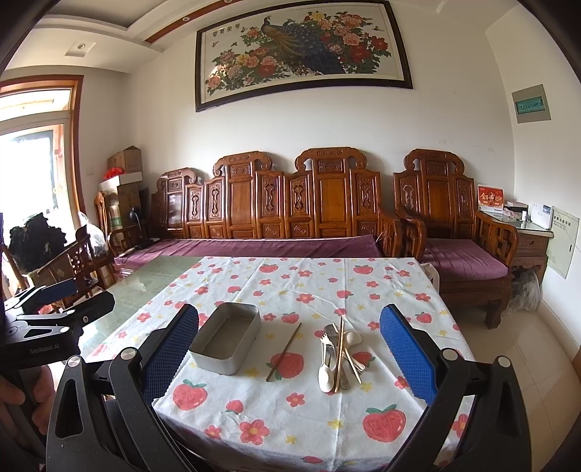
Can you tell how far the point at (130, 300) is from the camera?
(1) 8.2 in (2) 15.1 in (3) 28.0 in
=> 3
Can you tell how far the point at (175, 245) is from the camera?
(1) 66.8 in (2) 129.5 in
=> 1
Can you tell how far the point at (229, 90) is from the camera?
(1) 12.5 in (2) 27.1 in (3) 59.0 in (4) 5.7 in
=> 3
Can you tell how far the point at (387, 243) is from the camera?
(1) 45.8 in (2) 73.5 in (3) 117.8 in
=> 1
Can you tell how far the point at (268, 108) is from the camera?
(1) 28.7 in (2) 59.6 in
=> 2
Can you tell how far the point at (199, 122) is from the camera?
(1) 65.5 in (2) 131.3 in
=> 1
